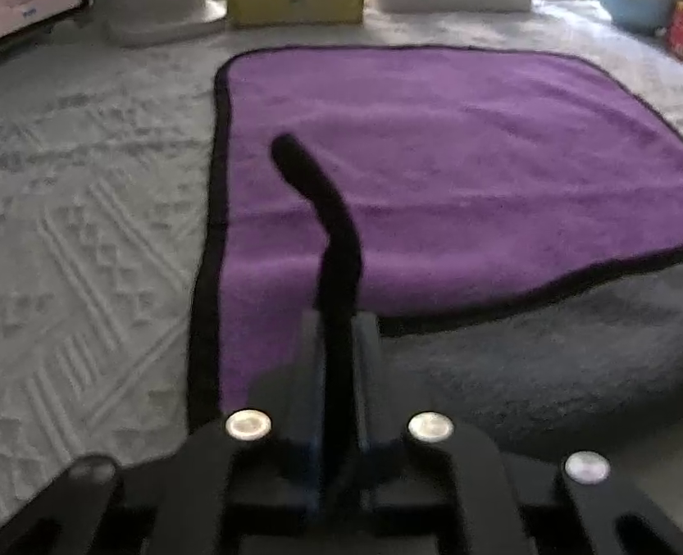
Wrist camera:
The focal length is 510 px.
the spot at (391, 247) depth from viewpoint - 19.3 cm
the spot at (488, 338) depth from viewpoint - 16.1 cm
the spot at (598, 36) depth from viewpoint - 43.1 cm
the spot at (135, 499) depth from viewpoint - 6.8 cm
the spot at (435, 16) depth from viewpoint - 43.0 cm
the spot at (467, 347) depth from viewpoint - 15.8 cm
